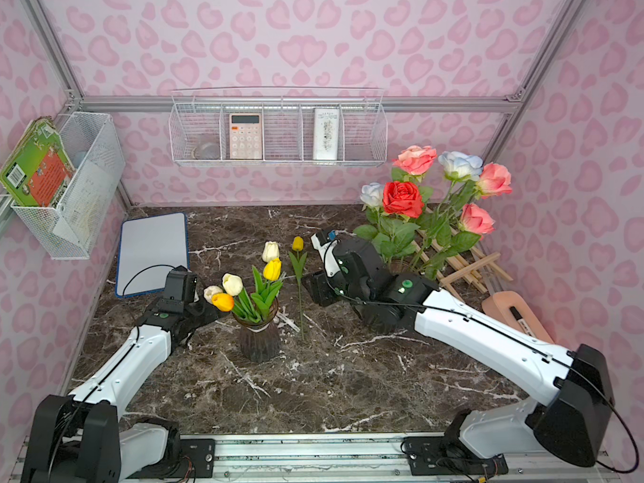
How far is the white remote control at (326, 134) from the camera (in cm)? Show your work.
Edges: (326, 107), (326, 161)
Real size ≈ 14.0 cm
Apparent size = 161 - 107 = 54 px
Focal length ≈ 350 px
Depth = focal length * real size / apparent size = 350 * 14.0 / 54 = 90.7 cm
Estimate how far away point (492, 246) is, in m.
1.142
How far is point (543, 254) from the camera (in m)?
0.932
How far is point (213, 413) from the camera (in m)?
0.809
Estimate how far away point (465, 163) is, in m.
0.696
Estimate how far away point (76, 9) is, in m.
0.816
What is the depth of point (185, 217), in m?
1.203
